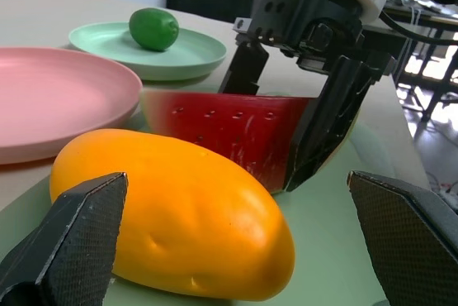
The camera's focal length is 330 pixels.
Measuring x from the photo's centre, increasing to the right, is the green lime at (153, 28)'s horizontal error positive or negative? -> negative
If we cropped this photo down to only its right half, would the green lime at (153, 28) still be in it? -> no
